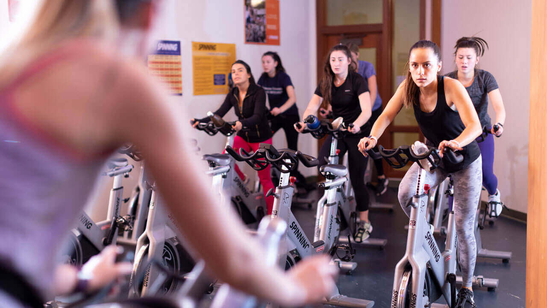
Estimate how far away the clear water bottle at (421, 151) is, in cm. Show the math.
Opposite edges: (413, 143), (429, 170)
Physical size ~ 17.3 cm
Size in the image = sqrt((429 - 413)**2 + (170 - 143)**2) = 31 px
Focal length ~ 490 px
Distance from the camera = focal length * physical size / size in the image = 490 * 17.3 / 31 = 273.5 cm
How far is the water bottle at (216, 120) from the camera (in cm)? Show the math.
Opposite edges: (207, 112), (223, 126)
Physical size ~ 19.7 cm
Size in the image = sqrt((223 - 207)**2 + (126 - 112)**2) = 21 px
Distance from the camera = focal length * physical size / size in the image = 490 * 19.7 / 21 = 459.7 cm
